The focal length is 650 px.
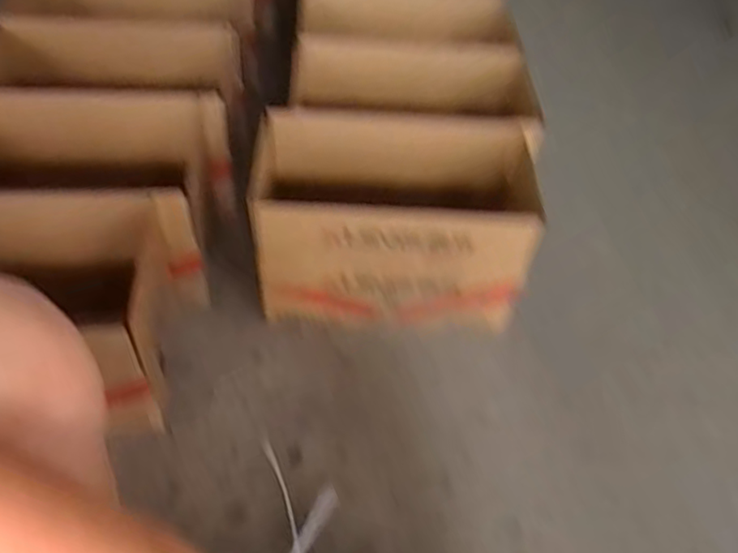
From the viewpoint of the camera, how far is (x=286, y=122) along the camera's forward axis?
2.807 ft

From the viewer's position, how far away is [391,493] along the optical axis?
0.758 meters

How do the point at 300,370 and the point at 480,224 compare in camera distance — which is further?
the point at 300,370

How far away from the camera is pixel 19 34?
3.109ft

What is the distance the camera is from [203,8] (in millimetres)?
1143

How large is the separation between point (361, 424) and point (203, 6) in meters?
0.788

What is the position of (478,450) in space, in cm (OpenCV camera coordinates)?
(13.2, 21.1, 79.0)

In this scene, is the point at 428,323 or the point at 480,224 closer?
the point at 480,224

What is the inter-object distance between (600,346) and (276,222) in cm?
43.7

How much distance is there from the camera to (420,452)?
78.7cm

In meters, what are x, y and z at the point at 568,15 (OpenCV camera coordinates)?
(0.692, -0.909, 2.267)

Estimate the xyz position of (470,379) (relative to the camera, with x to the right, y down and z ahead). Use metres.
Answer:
(0.130, 0.132, 0.830)

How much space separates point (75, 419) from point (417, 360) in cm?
56.4

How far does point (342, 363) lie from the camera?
33.34 inches

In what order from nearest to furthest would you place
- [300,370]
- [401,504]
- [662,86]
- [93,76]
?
[401,504] < [300,370] < [93,76] < [662,86]

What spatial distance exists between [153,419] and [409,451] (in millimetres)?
304

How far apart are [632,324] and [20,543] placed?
2.472 ft

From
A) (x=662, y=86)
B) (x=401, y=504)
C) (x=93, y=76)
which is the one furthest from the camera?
(x=662, y=86)

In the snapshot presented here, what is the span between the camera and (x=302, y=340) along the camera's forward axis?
0.863 m

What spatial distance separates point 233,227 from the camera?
101.7 centimetres

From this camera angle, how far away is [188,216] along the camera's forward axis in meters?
0.760

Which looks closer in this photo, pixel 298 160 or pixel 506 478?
pixel 506 478

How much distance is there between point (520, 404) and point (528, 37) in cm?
183.1
